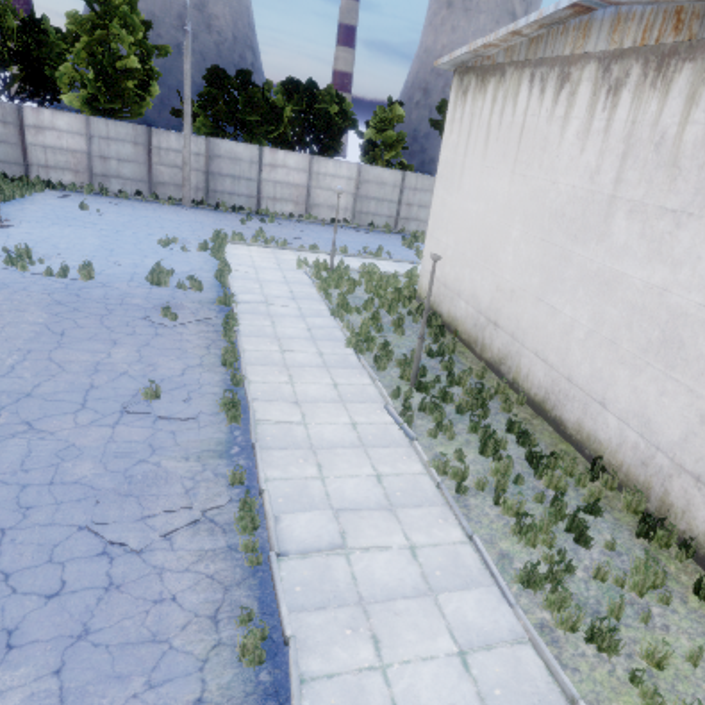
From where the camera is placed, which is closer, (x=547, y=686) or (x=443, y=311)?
(x=547, y=686)

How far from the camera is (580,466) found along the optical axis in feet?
37.3

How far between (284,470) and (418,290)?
43.9 ft

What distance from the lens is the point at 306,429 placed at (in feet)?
38.1

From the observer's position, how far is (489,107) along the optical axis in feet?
55.9

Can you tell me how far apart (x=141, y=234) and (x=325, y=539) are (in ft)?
68.8

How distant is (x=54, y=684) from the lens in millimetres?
6001

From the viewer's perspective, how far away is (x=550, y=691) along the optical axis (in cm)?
618

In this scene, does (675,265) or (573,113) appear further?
(573,113)

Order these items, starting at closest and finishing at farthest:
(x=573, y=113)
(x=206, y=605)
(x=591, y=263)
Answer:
(x=206, y=605)
(x=591, y=263)
(x=573, y=113)

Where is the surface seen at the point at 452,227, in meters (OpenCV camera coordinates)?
(3.45, -4.14, 19.30)

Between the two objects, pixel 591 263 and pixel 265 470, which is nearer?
pixel 265 470

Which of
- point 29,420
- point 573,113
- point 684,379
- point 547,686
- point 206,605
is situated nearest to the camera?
point 547,686

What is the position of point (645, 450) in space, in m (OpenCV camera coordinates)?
(5.53, 1.85, 9.99)

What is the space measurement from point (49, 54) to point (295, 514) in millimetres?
37220

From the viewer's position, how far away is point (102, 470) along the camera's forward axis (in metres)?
9.62

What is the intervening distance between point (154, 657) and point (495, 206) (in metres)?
14.0

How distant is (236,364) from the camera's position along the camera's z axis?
13.9 metres

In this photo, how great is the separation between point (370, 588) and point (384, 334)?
11025 millimetres

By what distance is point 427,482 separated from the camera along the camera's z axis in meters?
10.2

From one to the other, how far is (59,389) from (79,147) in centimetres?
2577

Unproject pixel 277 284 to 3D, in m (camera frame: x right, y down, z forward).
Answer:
(-2.57, -2.38, 21.68)

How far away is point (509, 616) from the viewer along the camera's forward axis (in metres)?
7.18
